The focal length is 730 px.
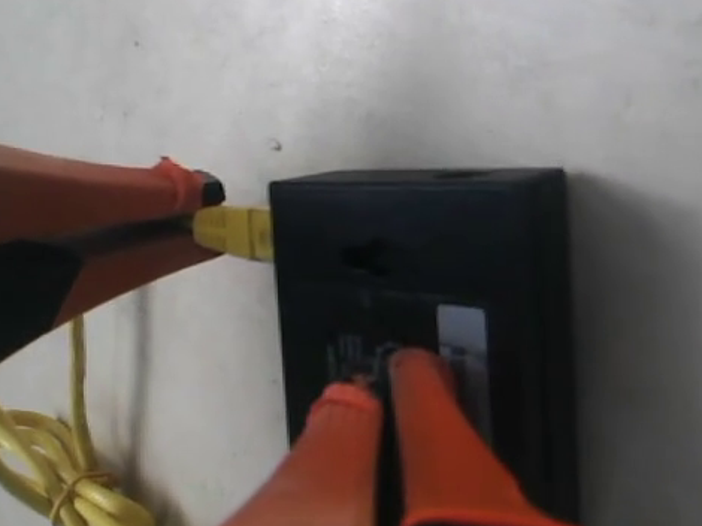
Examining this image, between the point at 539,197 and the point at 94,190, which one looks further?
the point at 94,190

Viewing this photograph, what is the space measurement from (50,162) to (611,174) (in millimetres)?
108

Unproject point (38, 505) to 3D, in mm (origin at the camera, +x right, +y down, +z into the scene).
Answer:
(-101, 78, 253)

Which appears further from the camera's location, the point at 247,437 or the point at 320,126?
the point at 247,437

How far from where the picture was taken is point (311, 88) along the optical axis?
180 mm

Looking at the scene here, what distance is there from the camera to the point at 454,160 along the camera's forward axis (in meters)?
0.15

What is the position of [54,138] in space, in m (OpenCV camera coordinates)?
(-0.111, -0.047, 0.283)

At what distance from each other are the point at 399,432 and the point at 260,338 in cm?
12.0

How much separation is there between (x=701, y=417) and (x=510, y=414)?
3.4 cm

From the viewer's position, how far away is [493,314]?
116 mm

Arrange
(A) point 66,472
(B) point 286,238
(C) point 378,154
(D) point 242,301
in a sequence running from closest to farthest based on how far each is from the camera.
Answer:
1. (B) point 286,238
2. (C) point 378,154
3. (D) point 242,301
4. (A) point 66,472

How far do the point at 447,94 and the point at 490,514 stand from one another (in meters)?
0.10

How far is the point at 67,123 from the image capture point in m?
0.27

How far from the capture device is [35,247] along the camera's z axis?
0.15 m

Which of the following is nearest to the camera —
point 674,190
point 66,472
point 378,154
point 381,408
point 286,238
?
point 381,408

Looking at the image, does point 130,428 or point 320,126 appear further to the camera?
point 130,428

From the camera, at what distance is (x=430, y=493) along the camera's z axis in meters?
0.08

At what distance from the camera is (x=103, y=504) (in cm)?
24.3

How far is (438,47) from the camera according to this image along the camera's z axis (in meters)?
0.15

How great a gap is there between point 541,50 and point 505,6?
0.47 inches

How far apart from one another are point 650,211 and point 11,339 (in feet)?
0.41

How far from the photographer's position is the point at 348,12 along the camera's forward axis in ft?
0.55

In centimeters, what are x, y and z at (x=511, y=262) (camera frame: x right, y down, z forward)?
(2.5, 0.0, 11.3)
